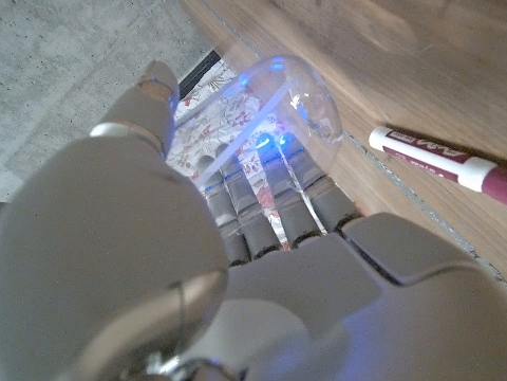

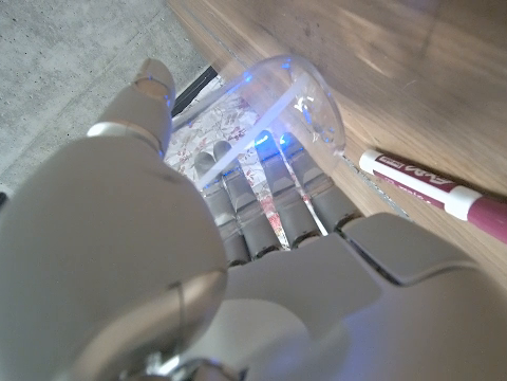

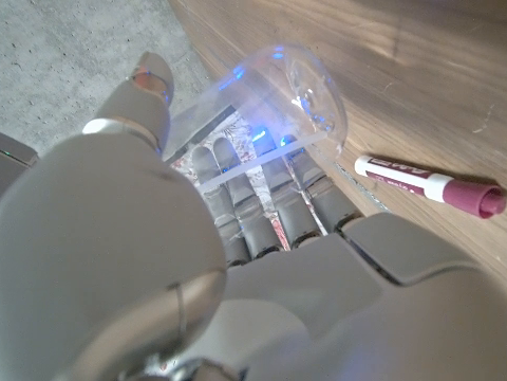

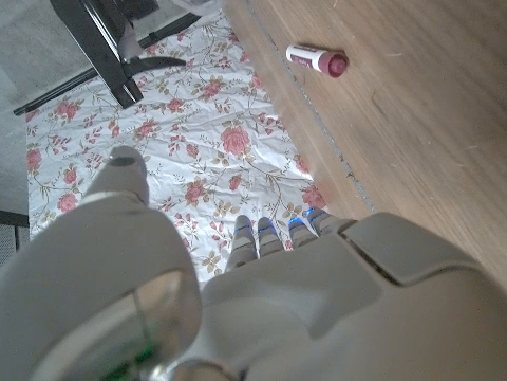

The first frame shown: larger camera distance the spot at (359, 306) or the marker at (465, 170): The marker at (465, 170).
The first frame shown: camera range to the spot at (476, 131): 0.125 m.
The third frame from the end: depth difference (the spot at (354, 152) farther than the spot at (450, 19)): 0.163 m.
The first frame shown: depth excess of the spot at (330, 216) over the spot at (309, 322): 0.040 m.
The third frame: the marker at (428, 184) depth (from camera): 0.156 m.
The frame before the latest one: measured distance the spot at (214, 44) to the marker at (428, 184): 0.498 m.
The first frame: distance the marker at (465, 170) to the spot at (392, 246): 0.105 m.
